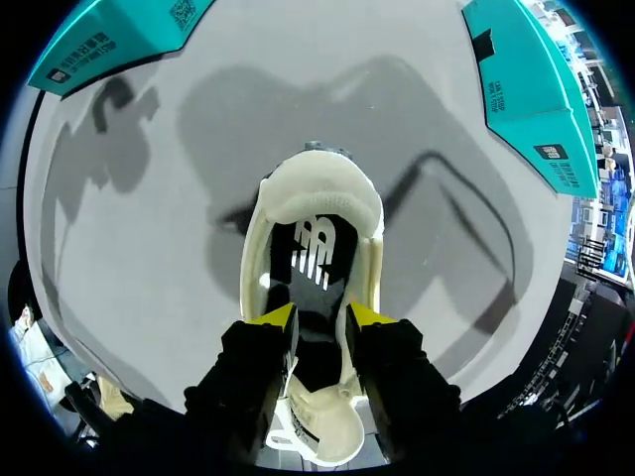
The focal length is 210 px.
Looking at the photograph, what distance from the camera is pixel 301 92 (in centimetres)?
16.7

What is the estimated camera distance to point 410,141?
18.9 centimetres

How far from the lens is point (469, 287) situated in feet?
0.77

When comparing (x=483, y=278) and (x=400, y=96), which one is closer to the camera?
(x=400, y=96)

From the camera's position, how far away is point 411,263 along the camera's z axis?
21.1 cm

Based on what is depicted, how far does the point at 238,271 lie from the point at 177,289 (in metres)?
0.08

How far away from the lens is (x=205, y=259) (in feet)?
0.59

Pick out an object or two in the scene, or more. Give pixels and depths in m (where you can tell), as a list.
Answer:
- dark insole [316,253]: 0.149 m
- tongue [316,424]

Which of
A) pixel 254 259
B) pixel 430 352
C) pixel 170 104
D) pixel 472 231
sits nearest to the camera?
pixel 254 259

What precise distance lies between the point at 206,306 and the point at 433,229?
0.844 feet

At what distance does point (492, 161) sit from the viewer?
0.21 meters

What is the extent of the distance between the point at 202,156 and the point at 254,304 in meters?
0.14

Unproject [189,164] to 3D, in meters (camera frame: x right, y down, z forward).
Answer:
(-0.126, -0.061, 0.163)

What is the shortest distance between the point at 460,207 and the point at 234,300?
0.27 metres

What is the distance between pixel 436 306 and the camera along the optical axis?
0.23 m

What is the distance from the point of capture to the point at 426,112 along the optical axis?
7.32 inches

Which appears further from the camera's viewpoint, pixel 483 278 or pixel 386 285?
pixel 483 278

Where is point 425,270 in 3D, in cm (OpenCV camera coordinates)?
(11.6, 4.7, 21.5)
